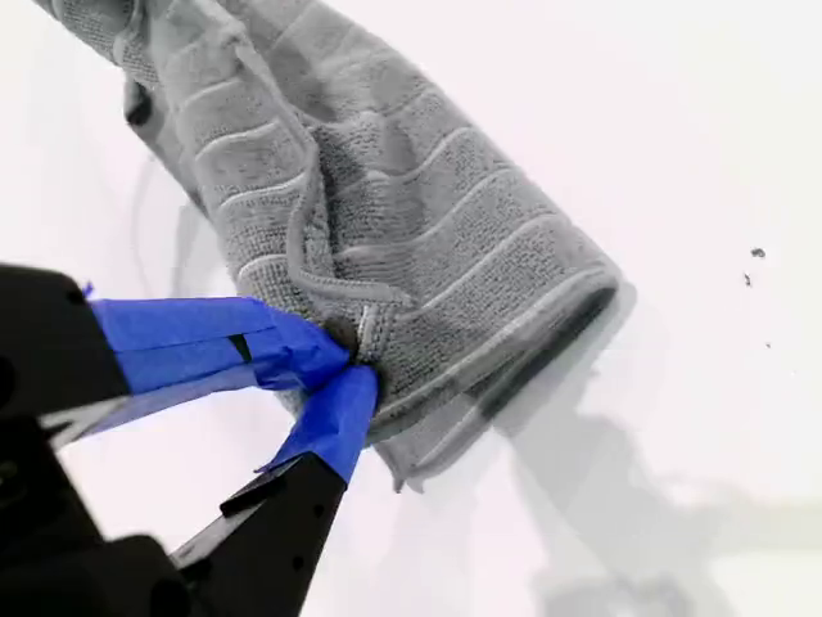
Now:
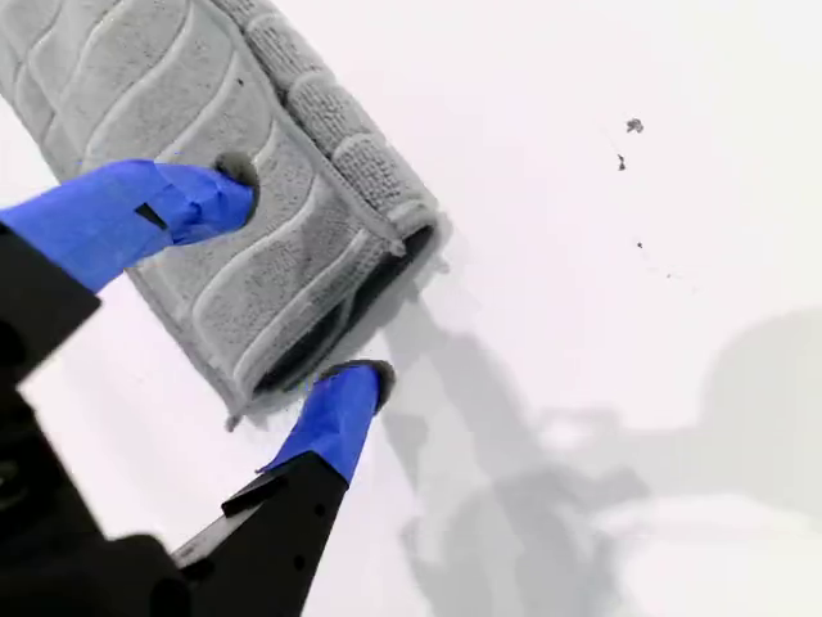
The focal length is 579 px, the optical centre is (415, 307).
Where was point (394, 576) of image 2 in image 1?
out of view
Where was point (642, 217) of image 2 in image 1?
[768, 324]
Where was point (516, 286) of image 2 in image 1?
[658, 376]
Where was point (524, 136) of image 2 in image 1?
[662, 258]
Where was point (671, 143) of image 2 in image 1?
[790, 267]
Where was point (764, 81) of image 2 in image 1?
out of view
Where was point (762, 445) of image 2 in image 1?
out of view
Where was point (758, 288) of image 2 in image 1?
out of view
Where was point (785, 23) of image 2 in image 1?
out of view
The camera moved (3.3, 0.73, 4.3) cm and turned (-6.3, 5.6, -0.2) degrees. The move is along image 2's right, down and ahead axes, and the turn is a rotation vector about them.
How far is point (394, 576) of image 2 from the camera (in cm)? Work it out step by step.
Same point in image 1: out of view, so can't triangulate
Estimated depth ≈ 19.3 cm
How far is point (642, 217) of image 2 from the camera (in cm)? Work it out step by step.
Same point in image 1: (768, 324)
Lens distortion: small
With the camera's turn undone = (768, 324) rotated by (6.3, -5.6, 0.2) degrees = (695, 262)
Shift in x = 695 − 642 = 53 px
Pixels from centre = 695 − 415 = 280 px
Depth = (focal length × move right − pixels from centre × move ahead) ÷ shift = (579 × 3.3 − 280 × 4.3) ÷ 53 = (1910.7 − 1204) ÷ 53 = 706.7 ÷ 53 = 13.3 cm
